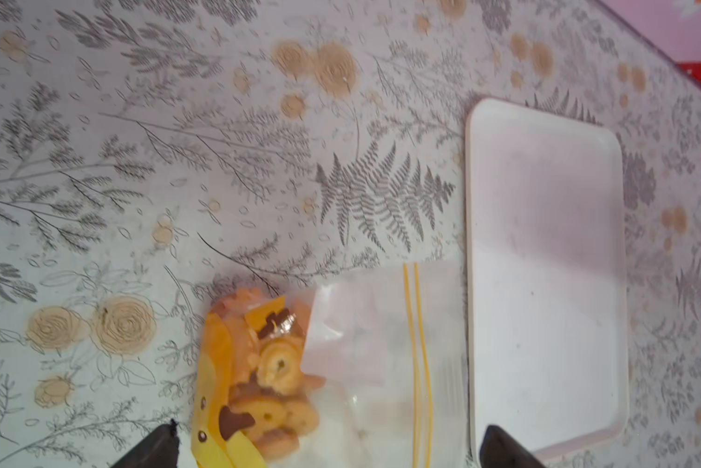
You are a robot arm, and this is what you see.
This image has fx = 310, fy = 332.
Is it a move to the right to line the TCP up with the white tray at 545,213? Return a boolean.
True
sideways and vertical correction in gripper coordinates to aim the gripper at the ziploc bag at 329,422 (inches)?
Left 0.1 inches; down 6.1 inches.
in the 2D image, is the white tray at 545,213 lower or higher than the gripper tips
Higher.
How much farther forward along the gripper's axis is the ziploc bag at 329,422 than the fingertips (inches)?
4.8 inches.
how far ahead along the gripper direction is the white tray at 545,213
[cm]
29.8 centimeters.
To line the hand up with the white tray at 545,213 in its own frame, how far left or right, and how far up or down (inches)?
Right 10.2 inches; down 1.4 inches.
